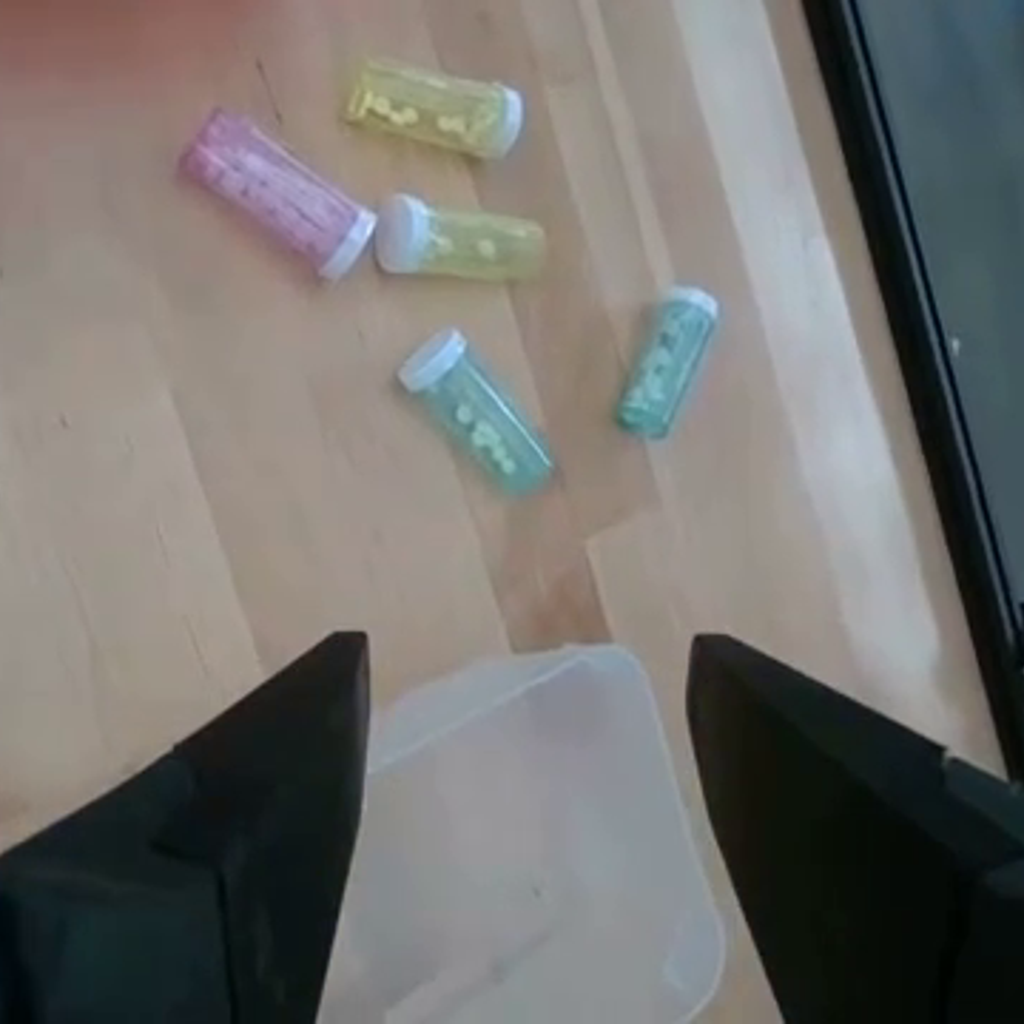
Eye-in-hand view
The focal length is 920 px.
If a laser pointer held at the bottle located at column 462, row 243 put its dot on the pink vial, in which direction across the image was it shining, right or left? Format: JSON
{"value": "left"}
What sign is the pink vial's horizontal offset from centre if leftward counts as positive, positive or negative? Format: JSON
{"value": "positive"}
